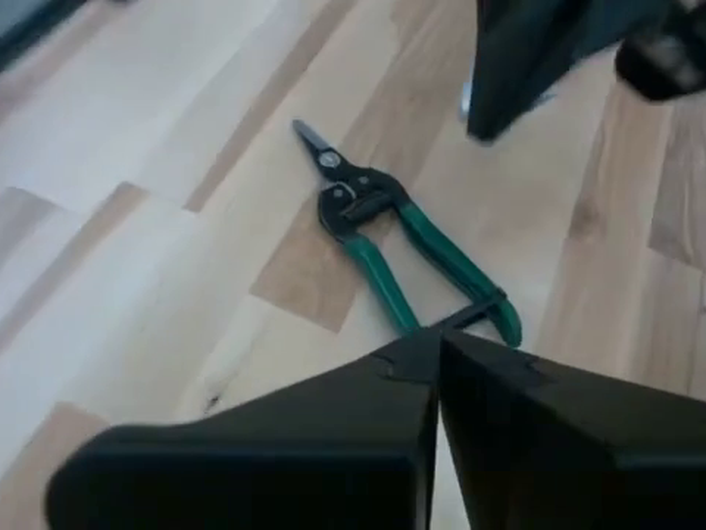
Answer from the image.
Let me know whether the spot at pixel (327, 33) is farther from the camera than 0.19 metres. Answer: yes
